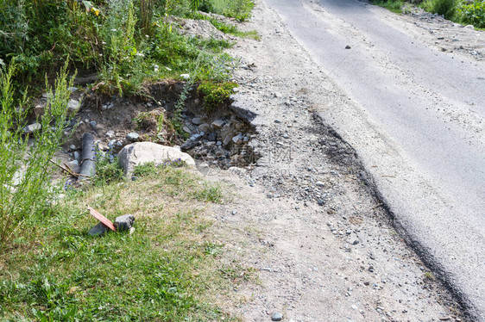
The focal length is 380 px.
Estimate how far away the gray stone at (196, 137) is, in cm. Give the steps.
Edges: (189, 137), (203, 135)
Physical span ~ 20.8 cm
Apparent span = sqrt((203 - 189)**2 + (137 - 135)**2) = 14 px
Depth = focal length * physical span / apparent span = 380 * 20.8 / 14 = 564.6 cm
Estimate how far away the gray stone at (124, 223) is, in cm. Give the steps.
Edges: (113, 222), (134, 222)
Physical span ~ 16.8 cm
Apparent span = 134 - 113 = 21 px
Depth = focal length * physical span / apparent span = 380 * 16.8 / 21 = 304.0 cm
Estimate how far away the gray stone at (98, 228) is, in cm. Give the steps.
Edges: (90, 235), (104, 225)
Physical span ~ 14.4 cm
Apparent span = sqrt((104 - 90)**2 + (235 - 225)**2) = 17 px
Depth = focal length * physical span / apparent span = 380 * 14.4 / 17 = 321.9 cm
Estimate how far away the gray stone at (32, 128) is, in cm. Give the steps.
Edges: (23, 131), (41, 125)
Physical span ~ 25.6 cm
Apparent span = sqrt((41 - 23)**2 + (131 - 125)**2) = 19 px
Depth = focal length * physical span / apparent span = 380 * 25.6 / 19 = 512.0 cm
